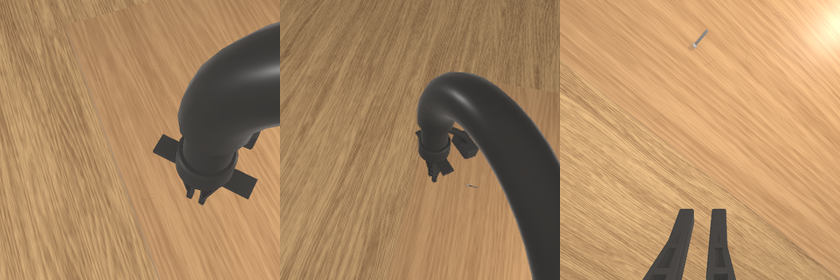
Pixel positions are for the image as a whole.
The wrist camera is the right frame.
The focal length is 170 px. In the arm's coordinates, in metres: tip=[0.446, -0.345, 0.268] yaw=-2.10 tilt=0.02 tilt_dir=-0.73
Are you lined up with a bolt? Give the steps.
Bolt: pixel (700, 39)
Where the gripper would land: (715, 136)
Offset right in the image: about -0.022 m
Offset up in the image: about 0.151 m
Image right, in the arm's axes = (cos(yaw), sin(yaw)) = (cos(-2.10), sin(-2.10)) = (-0.505, -0.863)
Image up, in the arm's axes = (-sin(yaw), cos(yaw)) = (0.863, -0.505)
Move = offset right * image right + offset up * image up = -0.022 * (-0.505, -0.863) + 0.151 * (0.863, -0.505) = (0.141, -0.057) m
New position = tip + move = (0.446, -0.345) + (0.141, -0.057) = (0.587, -0.402) m
Distance to move = sqrt(0.141^2 + (-0.057)^2) = 0.152 m
Lined up (within 0.02 m)? 0.152 >= 0.02, so no
